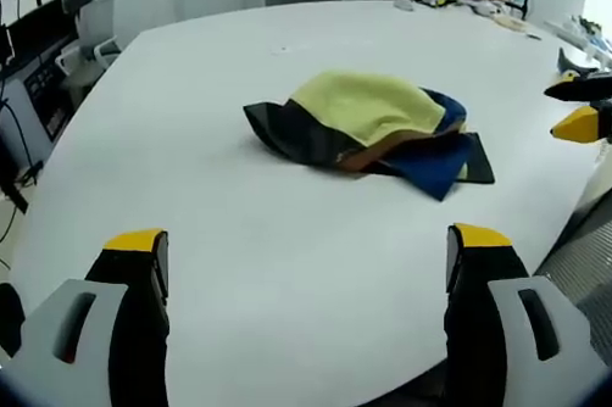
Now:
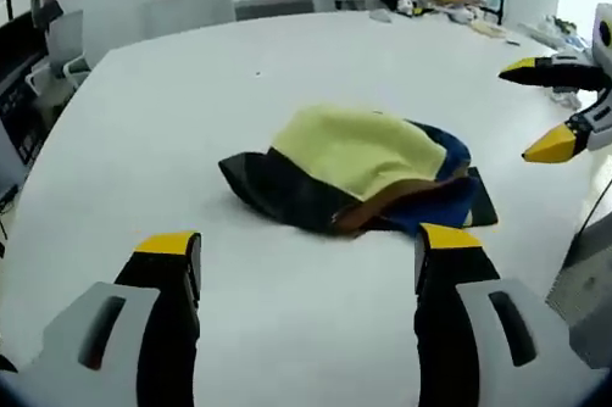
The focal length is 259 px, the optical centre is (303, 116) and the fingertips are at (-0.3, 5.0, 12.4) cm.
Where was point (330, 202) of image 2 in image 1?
[337, 145]
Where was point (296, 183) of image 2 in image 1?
[309, 129]
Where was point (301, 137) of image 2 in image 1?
[316, 91]
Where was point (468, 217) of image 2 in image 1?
[463, 170]
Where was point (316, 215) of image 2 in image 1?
[324, 154]
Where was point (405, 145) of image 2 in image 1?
[407, 103]
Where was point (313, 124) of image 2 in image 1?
[328, 82]
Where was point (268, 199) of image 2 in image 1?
[284, 140]
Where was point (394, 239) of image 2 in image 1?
[393, 183]
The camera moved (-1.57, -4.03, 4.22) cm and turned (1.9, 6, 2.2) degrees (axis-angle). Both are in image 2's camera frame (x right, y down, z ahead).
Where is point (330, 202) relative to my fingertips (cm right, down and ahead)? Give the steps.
Match in image 1: (337, 145)
Lens distortion: too large to triangulate
Depth by eye ≈ 22.8 cm
Right of the camera ≈ 2.5 cm
Down from the camera ≈ 8.0 cm
Offset = (right, down, depth) − fingertips = (2.5, 8.0, 22.8) − (-0.3, 5.0, 12.4) = (2.8, 3.0, 10.4) cm
Between the fingers? no
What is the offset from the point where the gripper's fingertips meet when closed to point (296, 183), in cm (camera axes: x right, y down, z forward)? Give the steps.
Match in image 1: (309, 129)
Lens distortion: small
Corrected for the turn = (309, 129) rotated by (-1.9, -6, -2.2) degrees = (282, 138)
Disparity in y = 138 − 183 = -45 px
Pixels from centre = 138 − 116 = 22 px
Depth = (focal length × move down − pixels from centre × move ahead) / disparity = (259 × (-4.03) − 22 × 4.22) / (-45) = (-1043.77 − 92.84) / (-45) = -1136.61 / (-45) = 25.3 cm
Right of the camera ≈ -0.6 cm
Down from the camera ≈ 6.8 cm
Offset = (right, down, depth) − fingertips = (-0.6, 6.8, 25.3) − (-0.3, 5.0, 12.4) = (-0.3, 1.8, 12.9) cm
Between the fingers? no
